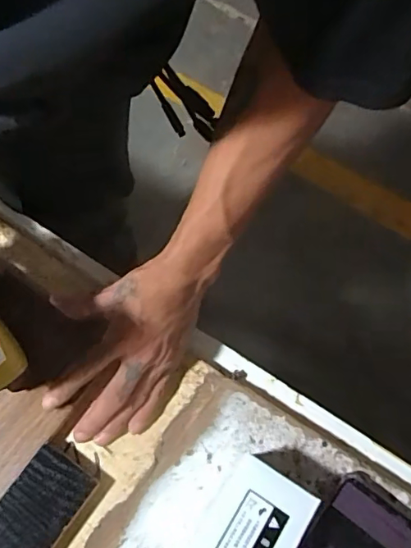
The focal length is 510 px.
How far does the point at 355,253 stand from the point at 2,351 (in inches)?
52.13

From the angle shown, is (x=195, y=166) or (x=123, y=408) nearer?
(x=123, y=408)

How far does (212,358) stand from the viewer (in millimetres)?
478

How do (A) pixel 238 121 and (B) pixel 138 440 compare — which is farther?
(B) pixel 138 440

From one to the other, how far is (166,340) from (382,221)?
125.0 cm

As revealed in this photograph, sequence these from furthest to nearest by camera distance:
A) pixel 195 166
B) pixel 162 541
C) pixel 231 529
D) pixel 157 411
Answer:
pixel 195 166 > pixel 157 411 > pixel 162 541 > pixel 231 529

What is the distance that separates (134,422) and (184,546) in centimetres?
10.3

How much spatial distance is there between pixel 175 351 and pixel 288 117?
0.668 ft

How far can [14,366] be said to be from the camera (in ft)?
1.162

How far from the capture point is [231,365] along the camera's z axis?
1.578 ft

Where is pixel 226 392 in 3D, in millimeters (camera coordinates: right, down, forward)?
(17, 105, 453)

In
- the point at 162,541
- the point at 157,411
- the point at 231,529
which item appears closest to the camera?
the point at 231,529

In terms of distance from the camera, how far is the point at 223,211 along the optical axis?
0.412m

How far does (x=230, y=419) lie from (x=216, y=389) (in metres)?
0.029

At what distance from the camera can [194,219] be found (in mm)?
419

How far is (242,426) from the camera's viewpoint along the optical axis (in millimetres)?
440

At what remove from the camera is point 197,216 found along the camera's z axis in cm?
41.8

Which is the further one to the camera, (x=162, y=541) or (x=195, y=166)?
(x=195, y=166)

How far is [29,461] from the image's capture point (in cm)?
40.1

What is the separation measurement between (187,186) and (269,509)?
1.231 metres

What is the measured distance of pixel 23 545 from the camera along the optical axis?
376mm

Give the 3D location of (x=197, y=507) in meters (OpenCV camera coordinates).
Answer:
(-0.007, 0.189, 0.410)

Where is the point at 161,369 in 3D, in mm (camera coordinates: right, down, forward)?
(-38, 81, 429)
